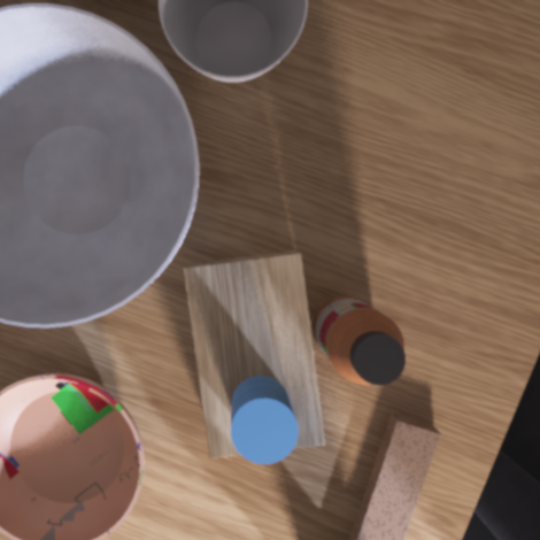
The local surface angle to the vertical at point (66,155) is 90 degrees.
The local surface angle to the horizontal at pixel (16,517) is 67 degrees.
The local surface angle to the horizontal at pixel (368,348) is 0 degrees.
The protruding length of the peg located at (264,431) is 58 millimeters.
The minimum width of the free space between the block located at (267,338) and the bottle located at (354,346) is 7 millimeters.
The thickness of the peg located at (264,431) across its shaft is 41 millimeters.
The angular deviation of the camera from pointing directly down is 5 degrees.
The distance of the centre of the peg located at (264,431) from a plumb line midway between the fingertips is 61 millimeters.
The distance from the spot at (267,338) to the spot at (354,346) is 78 millimeters.
